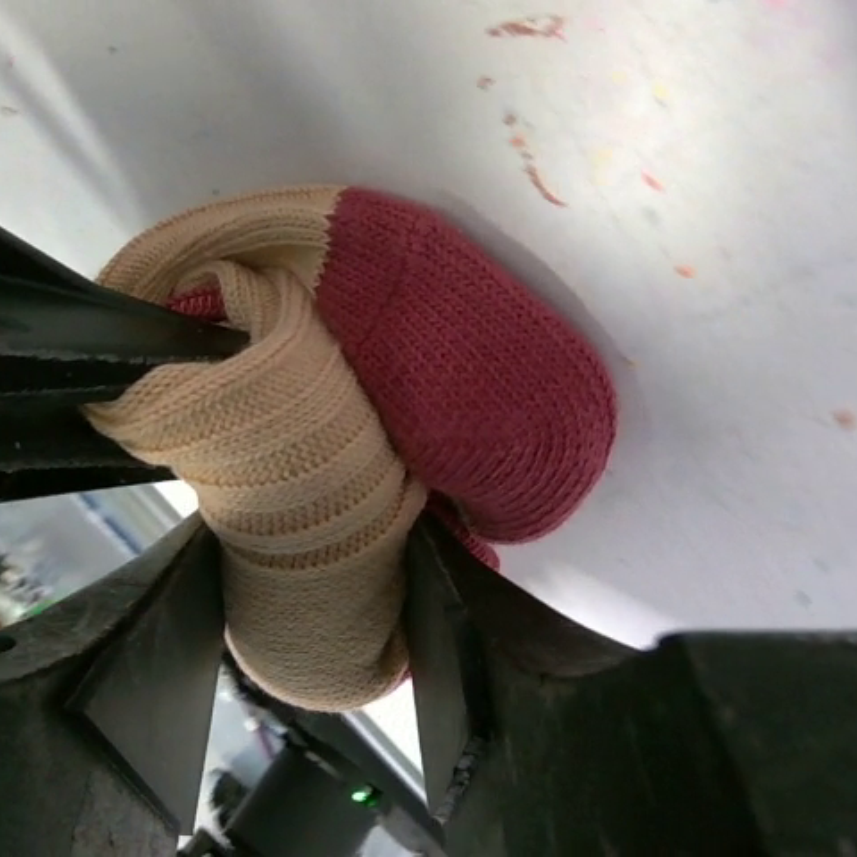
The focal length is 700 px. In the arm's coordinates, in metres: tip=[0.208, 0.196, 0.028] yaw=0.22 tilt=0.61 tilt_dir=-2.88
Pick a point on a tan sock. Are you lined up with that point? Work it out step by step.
Tan sock: pixel (291, 447)
Spot straight below the gripper: (372, 445)
Offset right in the image ≈ 0.007 m, after correcting for the viewing angle (in raw pixels, the point is left of the landing spot)
Offset up in the image ≈ 0.042 m
Image right, in the arm's axes = (cos(yaw), sin(yaw)) = (cos(0.22), sin(0.22)) = (0.976, 0.218)
Image up, in the arm's axes = (-sin(yaw), cos(yaw)) = (-0.218, 0.976)
Move = offset right × image right + offset up × image up = 0.007 × (0.976, 0.218) + 0.042 × (-0.218, 0.976) = (-0.002, 0.043) m
Goal = tip + move = (0.208, 0.196) + (-0.002, 0.043) = (0.206, 0.239) m
Distance to move = √((-0.002)² + 0.043²) = 0.043 m
Lined up (within 0.02 m)? 0.043 ≥ 0.02, so no
